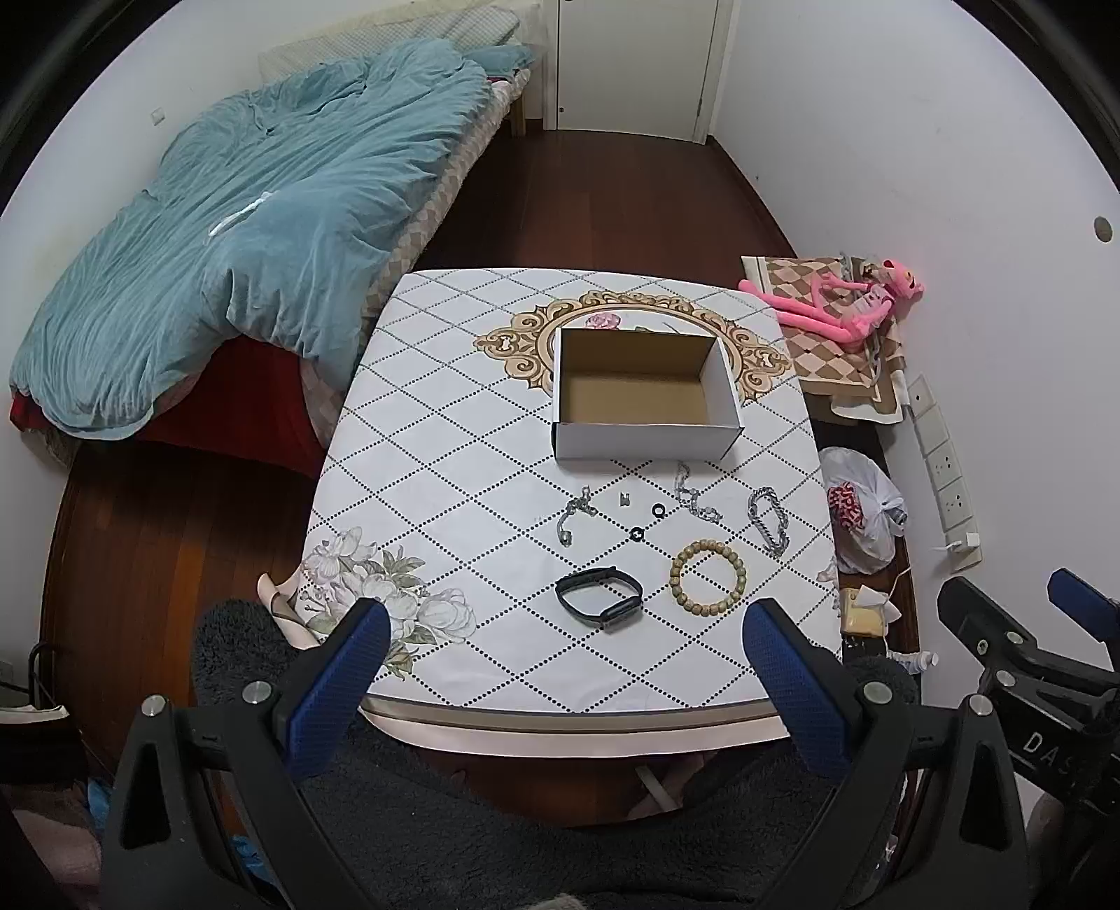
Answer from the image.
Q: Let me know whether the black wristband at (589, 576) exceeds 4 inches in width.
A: No
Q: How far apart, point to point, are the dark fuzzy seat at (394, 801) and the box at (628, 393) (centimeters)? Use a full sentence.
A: As the crow flies, the dark fuzzy seat at (394, 801) to the box at (628, 393) is 46.9 centimeters.
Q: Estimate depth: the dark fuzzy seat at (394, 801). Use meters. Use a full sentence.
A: From where the picture was taken, the dark fuzzy seat at (394, 801) is about 0.249 meters away.
